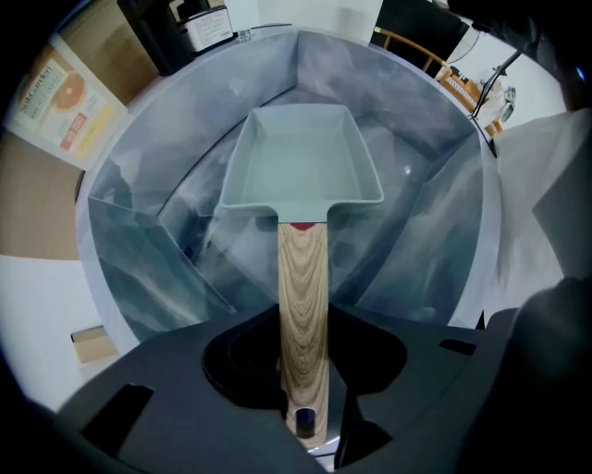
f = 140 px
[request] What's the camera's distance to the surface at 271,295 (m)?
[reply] About 0.166 m.
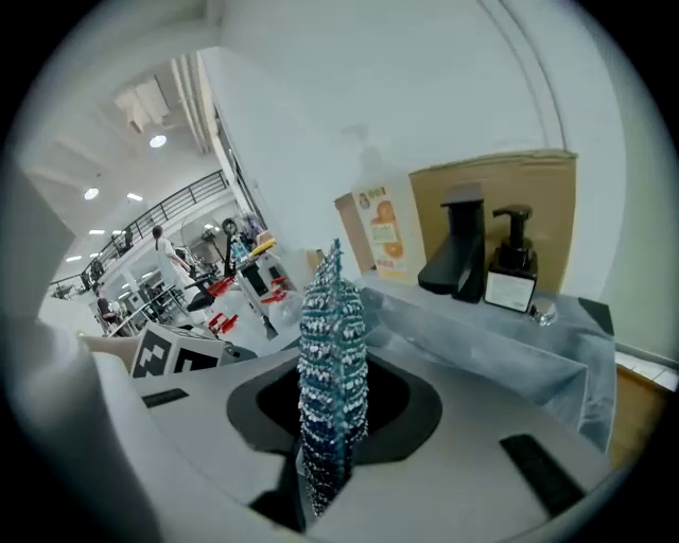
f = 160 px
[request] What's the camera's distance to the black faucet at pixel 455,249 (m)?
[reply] About 0.152 m.
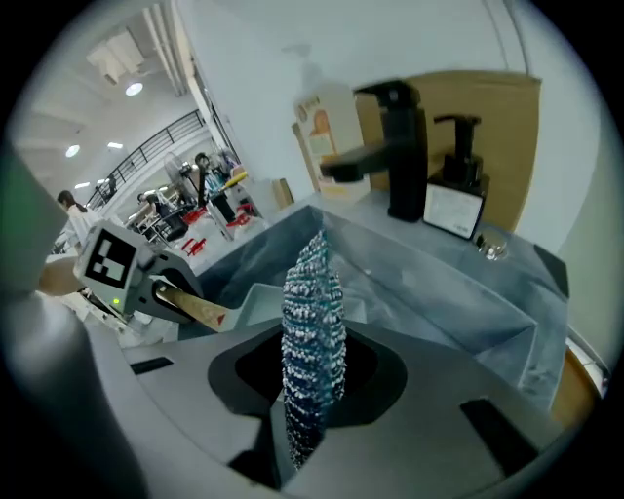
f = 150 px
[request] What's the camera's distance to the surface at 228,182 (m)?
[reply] About 1.769 m.
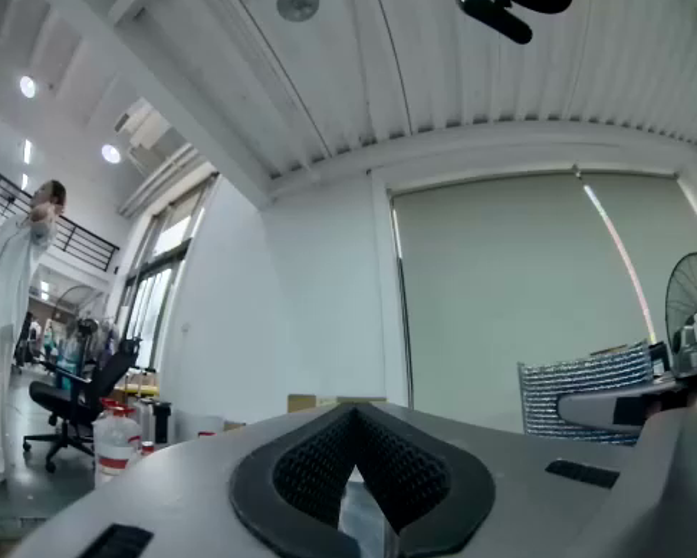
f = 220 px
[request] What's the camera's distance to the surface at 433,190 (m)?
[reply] About 1.685 m.
